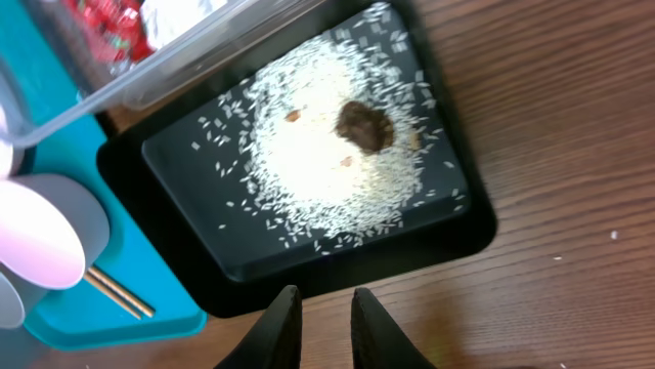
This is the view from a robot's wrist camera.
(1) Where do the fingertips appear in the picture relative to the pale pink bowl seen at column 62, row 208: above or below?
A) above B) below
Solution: B) below
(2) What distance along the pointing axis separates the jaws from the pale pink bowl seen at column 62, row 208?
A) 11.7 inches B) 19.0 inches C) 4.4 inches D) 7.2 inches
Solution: D) 7.2 inches
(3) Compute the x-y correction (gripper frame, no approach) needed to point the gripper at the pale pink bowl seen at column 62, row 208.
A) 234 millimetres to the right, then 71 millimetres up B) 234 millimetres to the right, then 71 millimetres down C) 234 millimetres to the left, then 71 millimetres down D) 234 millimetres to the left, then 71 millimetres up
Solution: C) 234 millimetres to the left, then 71 millimetres down
